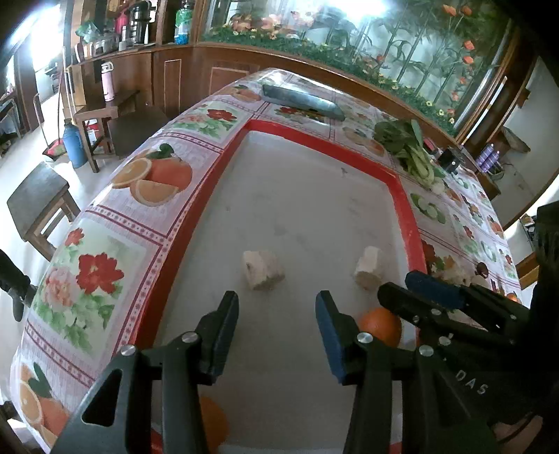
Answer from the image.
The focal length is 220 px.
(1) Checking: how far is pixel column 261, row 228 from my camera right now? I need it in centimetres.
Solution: 17.5 cm
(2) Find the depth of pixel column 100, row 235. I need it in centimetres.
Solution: 12.7 cm
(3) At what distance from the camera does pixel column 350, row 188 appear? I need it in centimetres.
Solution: 23.6 cm
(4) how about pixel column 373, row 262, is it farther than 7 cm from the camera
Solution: yes
